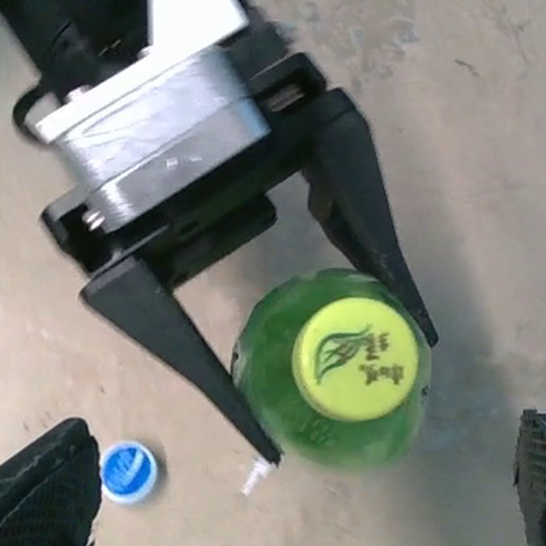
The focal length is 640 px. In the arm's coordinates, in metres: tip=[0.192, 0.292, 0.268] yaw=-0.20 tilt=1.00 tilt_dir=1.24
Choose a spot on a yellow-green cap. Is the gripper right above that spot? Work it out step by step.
Yellow-green cap: pixel (357, 345)
Spot straight below the gripper: (206, 544)
Gap right in the image ≈ 0.022 m
Gap up in the image ≈ 0.033 m
Image right, in the arm's axes = (cos(yaw), sin(yaw)) = (cos(-0.20), sin(-0.20)) = (0.980, -0.199)
Image up, in the arm's axes = (-sin(yaw), cos(yaw)) = (0.199, 0.980)
Move = gap right * image right + gap up * image up = 0.022 * (0.980, -0.199) + 0.033 * (0.199, 0.980) = (0.028, 0.028) m
New position = tip + move = (0.192, 0.292) + (0.028, 0.028) = (0.220, 0.320) m
Length of the move = sqrt(0.028^2 + 0.028^2) = 0.040 m
Lined up (within 0.02 m)? 0.040 >= 0.02, so no
